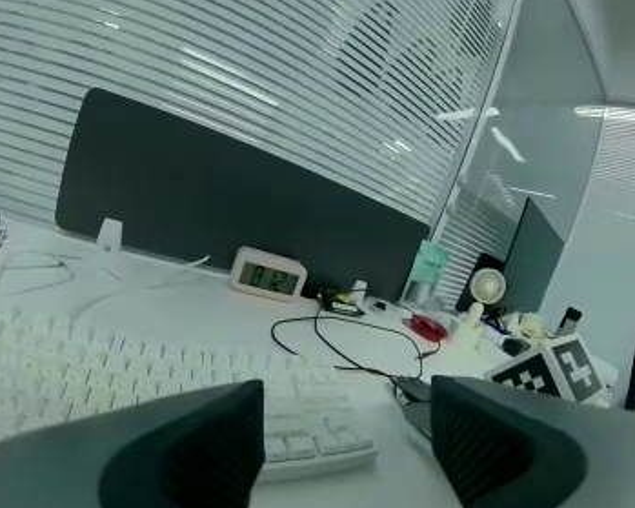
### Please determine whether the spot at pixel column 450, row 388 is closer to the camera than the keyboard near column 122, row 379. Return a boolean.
true

